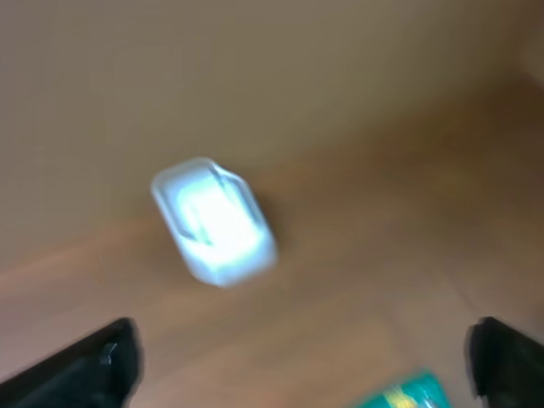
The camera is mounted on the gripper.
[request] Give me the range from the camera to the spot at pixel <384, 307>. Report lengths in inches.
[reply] 17.9 in, roughly.
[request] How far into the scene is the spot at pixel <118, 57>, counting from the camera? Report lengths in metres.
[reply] Roughly 0.387 m from the viewpoint.
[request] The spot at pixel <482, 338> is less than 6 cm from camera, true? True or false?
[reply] false
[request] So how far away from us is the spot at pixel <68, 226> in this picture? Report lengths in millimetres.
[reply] Roughly 524 mm from the viewpoint.
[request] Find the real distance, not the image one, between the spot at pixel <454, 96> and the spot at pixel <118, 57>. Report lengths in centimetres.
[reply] It's about 58.6 cm.
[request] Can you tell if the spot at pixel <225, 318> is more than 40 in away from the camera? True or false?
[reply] false
